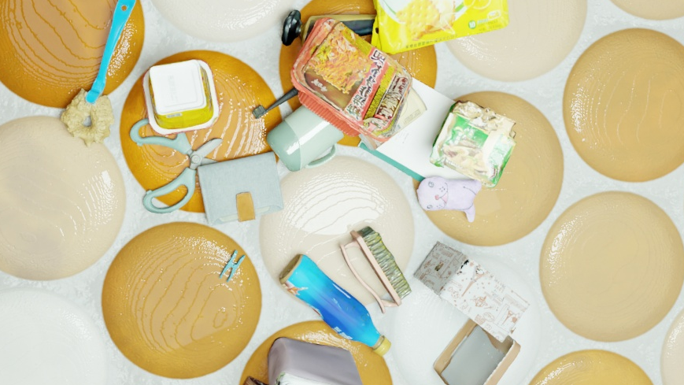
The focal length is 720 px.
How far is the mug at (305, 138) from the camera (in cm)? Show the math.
Edges: (285, 165), (333, 125)
Physical size ≈ 10.4 cm
Apparent size = √((333 - 285)² + (165 - 125)²) = 62 px
Distance = focal length × physical size / apparent size = 720 × 10.4 / 62 = 120.8 cm
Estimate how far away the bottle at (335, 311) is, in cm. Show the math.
Edges: (289, 263), (388, 350)
Physical size ≈ 22.0 cm
Apparent size = √((388 - 289)² + (350 - 263)²) = 132 px
Distance = focal length × physical size / apparent size = 720 × 22.0 / 132 = 120.0 cm
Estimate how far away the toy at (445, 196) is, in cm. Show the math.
Edges: (417, 188), (474, 201)
Physical size ≈ 9.8 cm
Apparent size = √((474 - 417)² + (201 - 188)²) = 58 px
Distance = focal length × physical size / apparent size = 720 × 9.8 / 58 = 121.7 cm
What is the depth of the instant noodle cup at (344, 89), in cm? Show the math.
Edges: (300, 49), (399, 116)
Physical size ≈ 18.8 cm
Apparent size = √((399 - 300)² + (116 - 49)²) = 120 px
Distance = focal length × physical size / apparent size = 720 × 18.8 / 120 = 112.8 cm
